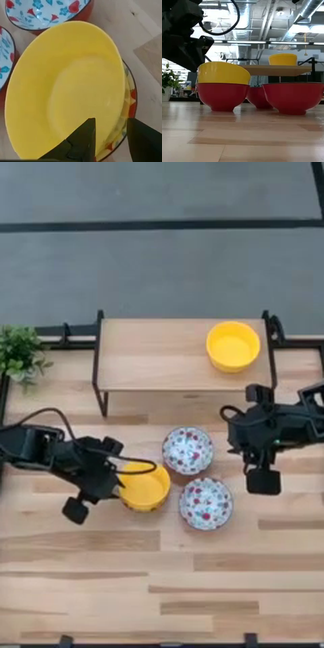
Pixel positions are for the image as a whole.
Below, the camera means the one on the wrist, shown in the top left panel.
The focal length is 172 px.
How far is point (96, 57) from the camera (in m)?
0.16
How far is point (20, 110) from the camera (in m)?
0.16
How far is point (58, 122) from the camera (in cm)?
17.3
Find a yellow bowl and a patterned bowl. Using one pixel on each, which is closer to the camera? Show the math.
Yellow bowl: at (69, 90), depth ≈ 17.4 cm
Patterned bowl: at (133, 96), depth ≈ 13.5 cm
Depths: 13.5 < 17.4
Closer: patterned bowl
